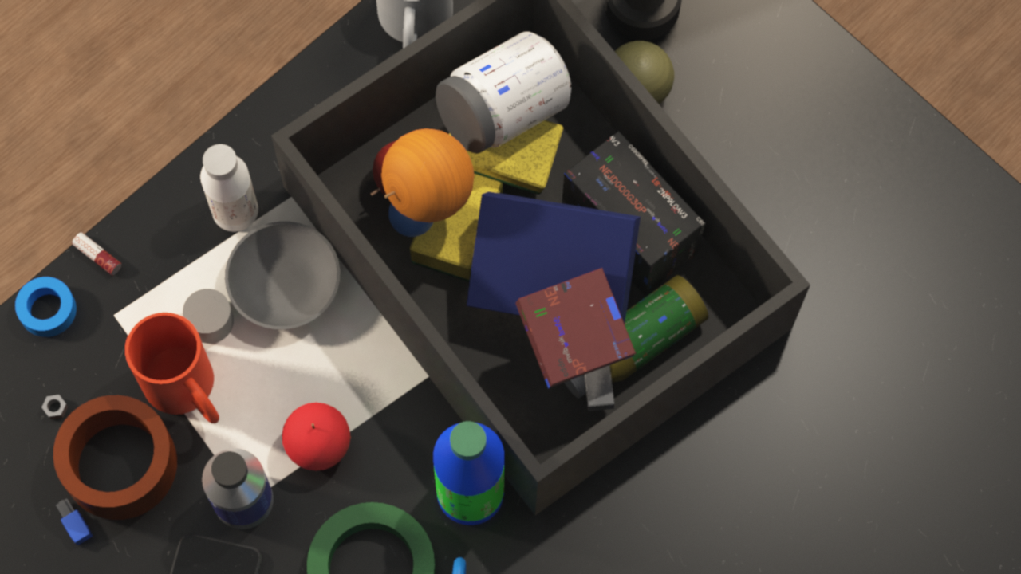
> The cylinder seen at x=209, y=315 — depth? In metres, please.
1.94 m
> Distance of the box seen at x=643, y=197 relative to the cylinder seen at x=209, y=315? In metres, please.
0.41 m
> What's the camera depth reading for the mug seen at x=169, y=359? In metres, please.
1.95 m
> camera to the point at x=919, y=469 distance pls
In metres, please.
1.92 m
